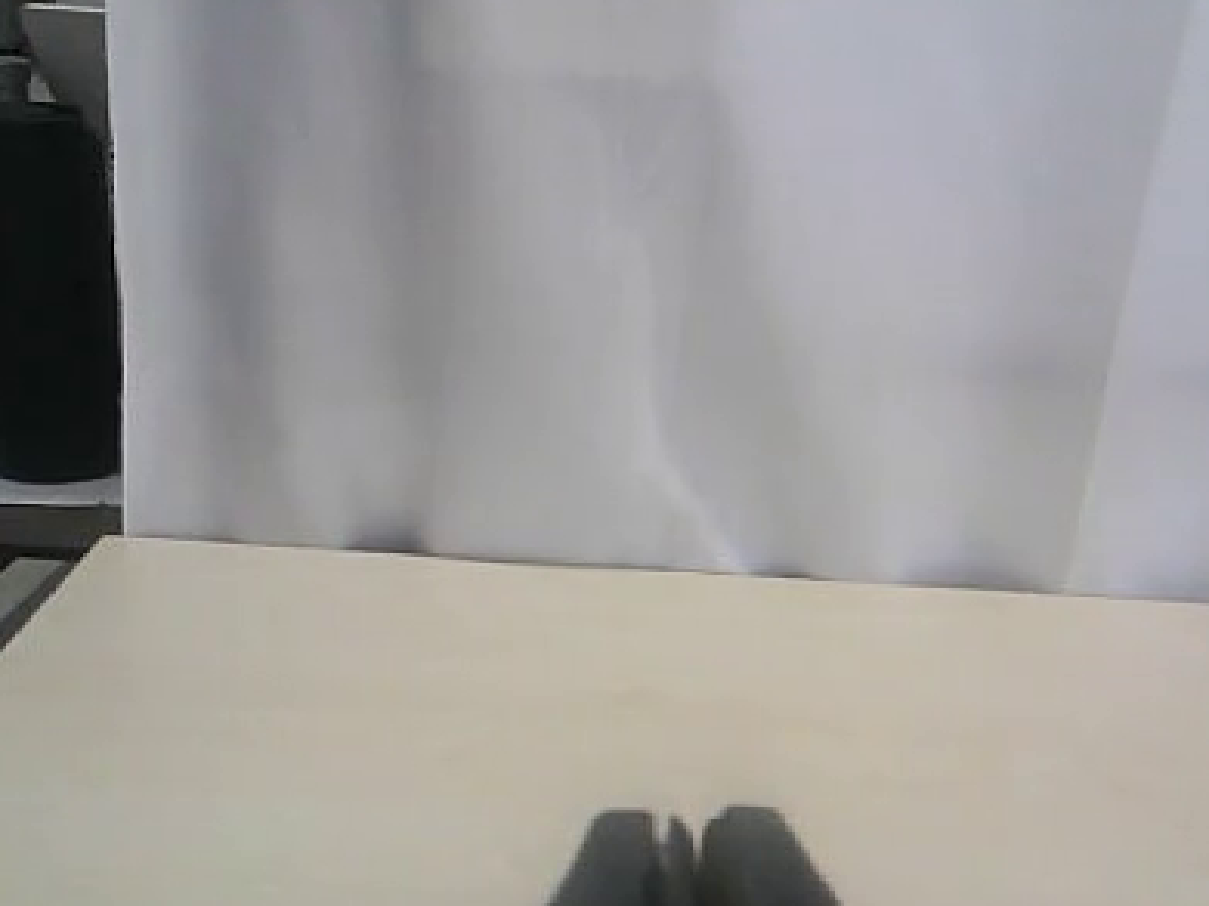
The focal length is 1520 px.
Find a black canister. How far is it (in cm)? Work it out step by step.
Pixel: (20, 165)
Endpoints: (19, 103), (50, 479)
Size in the image = √((50 − 19)² + (479 − 103)²) = 377 px
Physical size ≈ 20.0 cm
Depth = focal length × physical size / size in the image = 1520 × 20.0 / 377 = 80.6 cm
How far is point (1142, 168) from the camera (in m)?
0.613
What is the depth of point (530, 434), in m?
0.661
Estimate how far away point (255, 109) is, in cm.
60.2
